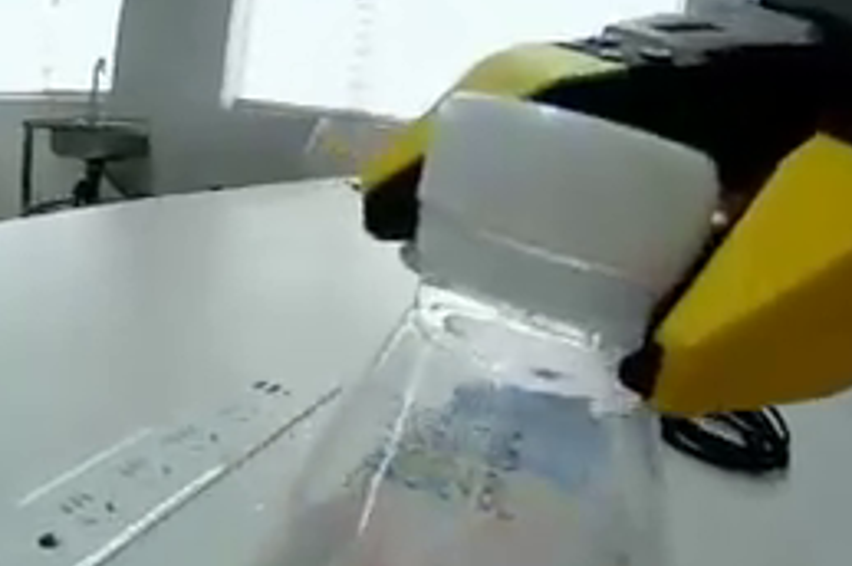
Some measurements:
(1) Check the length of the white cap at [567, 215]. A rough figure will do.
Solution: 3 cm
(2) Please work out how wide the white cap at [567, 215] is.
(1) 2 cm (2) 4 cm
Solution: 1
